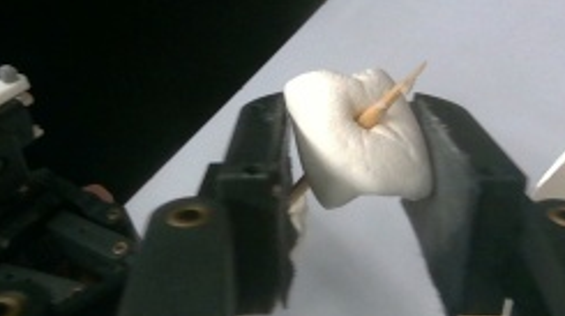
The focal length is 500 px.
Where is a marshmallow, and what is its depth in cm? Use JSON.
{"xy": [358, 162], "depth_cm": 9.3}
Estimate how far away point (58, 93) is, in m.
0.89
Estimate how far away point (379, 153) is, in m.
0.09
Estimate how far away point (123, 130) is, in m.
0.95
